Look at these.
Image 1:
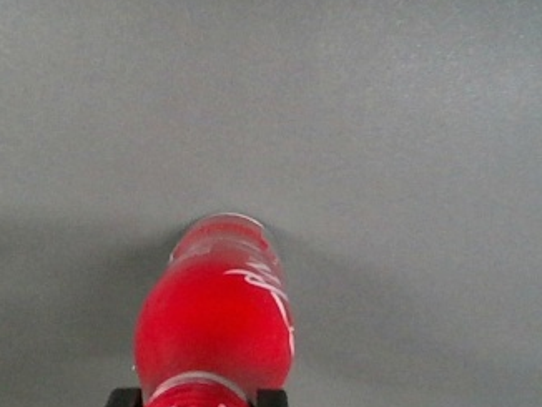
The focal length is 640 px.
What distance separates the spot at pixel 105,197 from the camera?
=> In camera coordinates, the spot at pixel 105,197 has a depth of 30.5 cm.
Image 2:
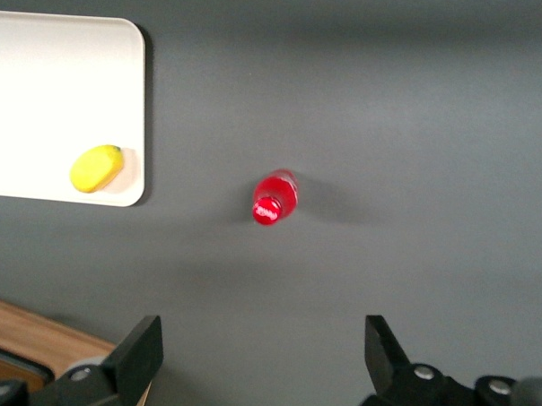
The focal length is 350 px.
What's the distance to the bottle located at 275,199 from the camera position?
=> The distance between the lens and the bottle located at 275,199 is 33.6 cm.
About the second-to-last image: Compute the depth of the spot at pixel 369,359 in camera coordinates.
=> The spot at pixel 369,359 appears at a camera distance of 32.4 cm.
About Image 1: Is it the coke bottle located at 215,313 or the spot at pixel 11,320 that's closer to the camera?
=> Of the coke bottle located at 215,313 and the spot at pixel 11,320, the shallower in depth is the coke bottle located at 215,313.
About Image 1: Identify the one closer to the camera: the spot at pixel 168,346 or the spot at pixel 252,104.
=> For the spot at pixel 168,346 versus the spot at pixel 252,104, closer to the camera is the spot at pixel 168,346.
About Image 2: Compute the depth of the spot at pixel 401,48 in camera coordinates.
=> The depth of the spot at pixel 401,48 is 45.8 cm.
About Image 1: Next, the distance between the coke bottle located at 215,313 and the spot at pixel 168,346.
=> The vector from the coke bottle located at 215,313 to the spot at pixel 168,346 has a length of 1.6 cm.
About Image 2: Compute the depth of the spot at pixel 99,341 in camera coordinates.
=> From where the picture was taken, the spot at pixel 99,341 is about 57.5 cm away.
